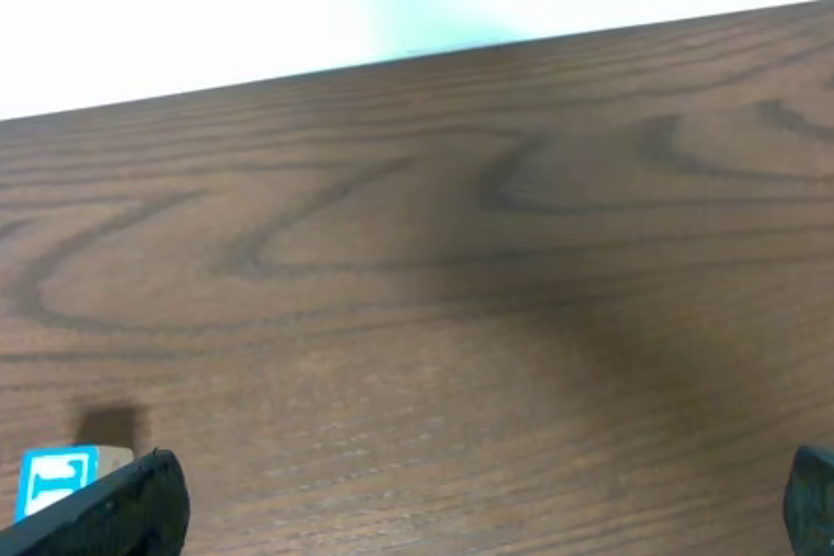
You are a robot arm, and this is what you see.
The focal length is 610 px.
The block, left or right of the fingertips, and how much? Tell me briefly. Best guess: 168 mm left.
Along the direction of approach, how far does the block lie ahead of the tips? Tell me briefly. Something like 117 mm.
